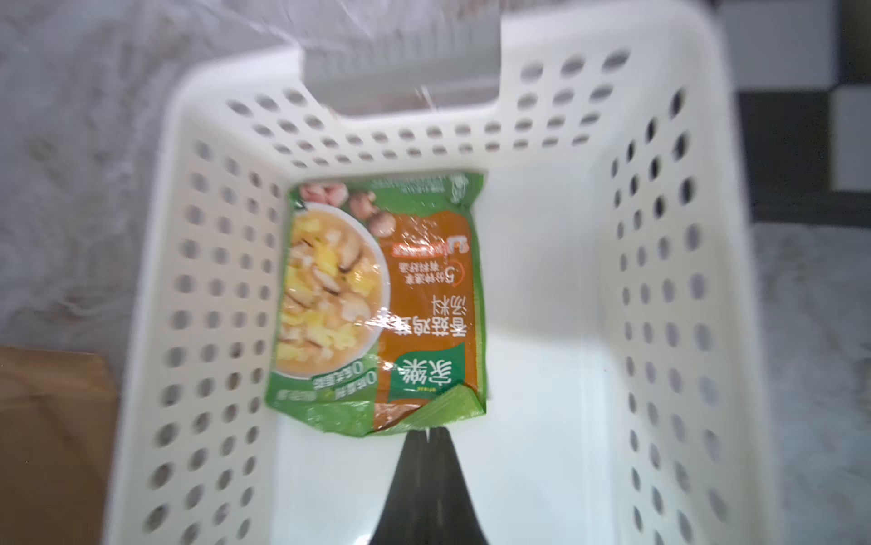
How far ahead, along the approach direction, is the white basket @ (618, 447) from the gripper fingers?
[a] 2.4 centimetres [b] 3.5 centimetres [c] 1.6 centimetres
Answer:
[b] 3.5 centimetres
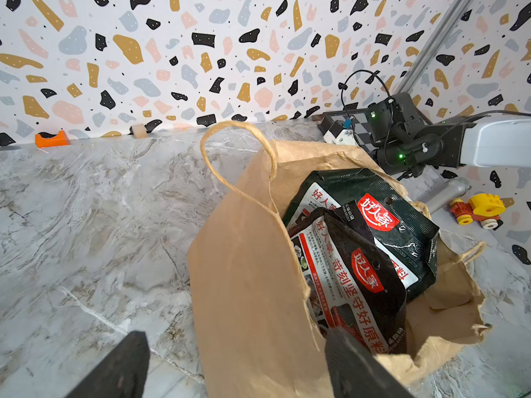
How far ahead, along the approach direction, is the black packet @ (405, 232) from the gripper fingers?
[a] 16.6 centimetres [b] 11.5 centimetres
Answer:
[a] 16.6 centimetres
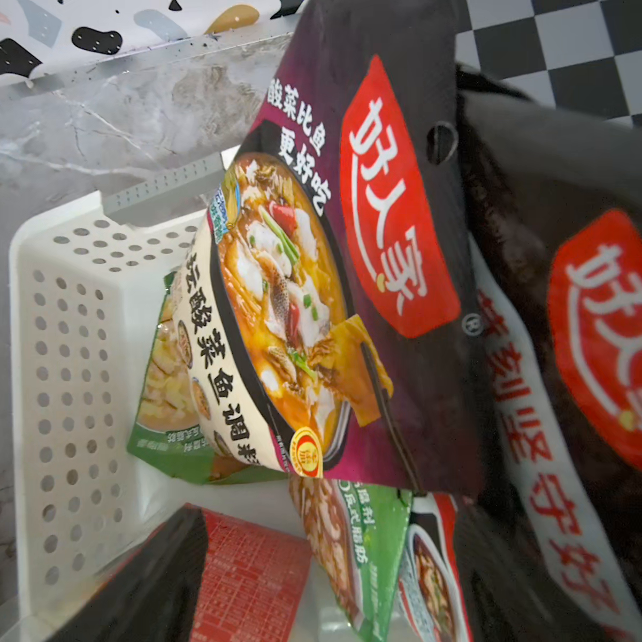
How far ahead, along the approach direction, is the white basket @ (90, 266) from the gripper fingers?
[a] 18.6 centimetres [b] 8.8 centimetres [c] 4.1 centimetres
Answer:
[a] 18.6 centimetres
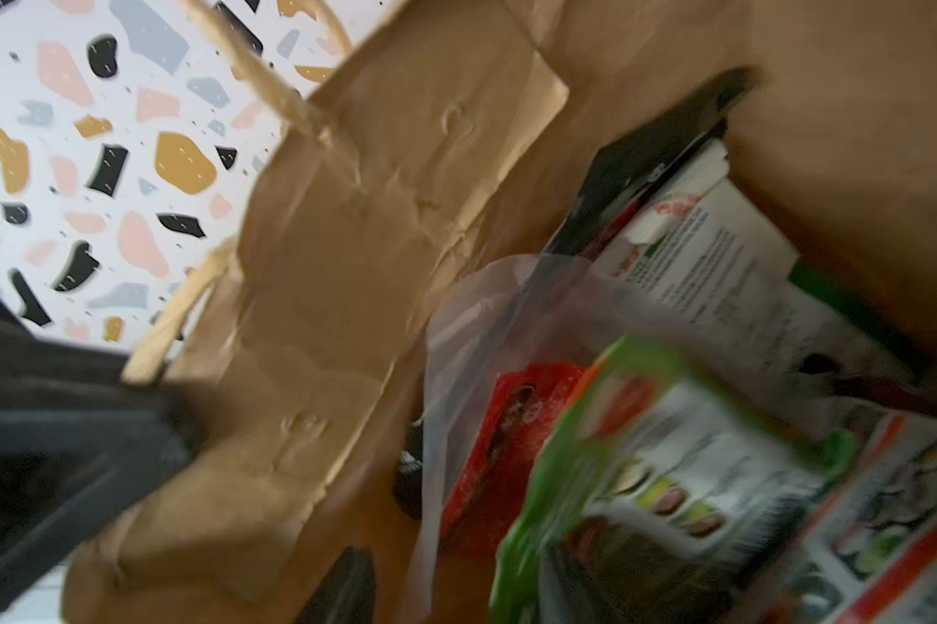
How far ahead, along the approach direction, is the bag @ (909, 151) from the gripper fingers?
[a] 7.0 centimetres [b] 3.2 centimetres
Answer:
[a] 7.0 centimetres
